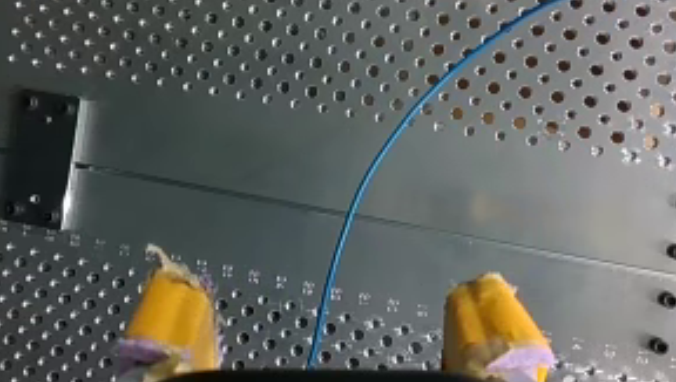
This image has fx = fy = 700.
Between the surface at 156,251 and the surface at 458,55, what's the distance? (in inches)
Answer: 9.3 in
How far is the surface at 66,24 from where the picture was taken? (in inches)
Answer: 20.3 in
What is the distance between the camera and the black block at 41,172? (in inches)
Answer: 20.4 in
